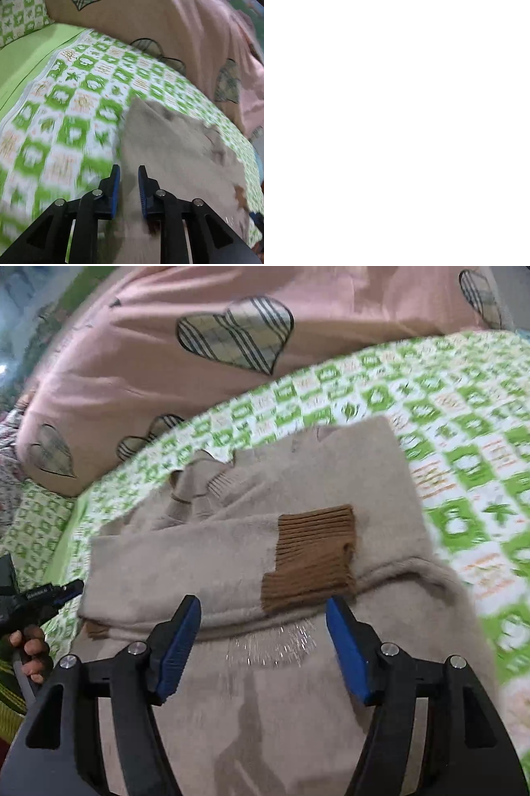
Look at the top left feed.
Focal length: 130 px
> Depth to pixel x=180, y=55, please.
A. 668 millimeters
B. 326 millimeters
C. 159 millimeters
B. 326 millimeters
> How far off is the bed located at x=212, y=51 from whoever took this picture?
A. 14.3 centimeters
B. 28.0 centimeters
B. 28.0 centimeters
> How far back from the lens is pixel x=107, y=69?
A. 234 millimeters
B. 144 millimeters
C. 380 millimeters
A. 234 millimeters
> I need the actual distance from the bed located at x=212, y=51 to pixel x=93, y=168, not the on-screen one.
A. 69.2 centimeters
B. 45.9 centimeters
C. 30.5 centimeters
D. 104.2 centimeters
B. 45.9 centimeters
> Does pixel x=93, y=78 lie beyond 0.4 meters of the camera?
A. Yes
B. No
B. No
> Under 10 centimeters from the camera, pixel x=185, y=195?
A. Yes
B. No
B. No
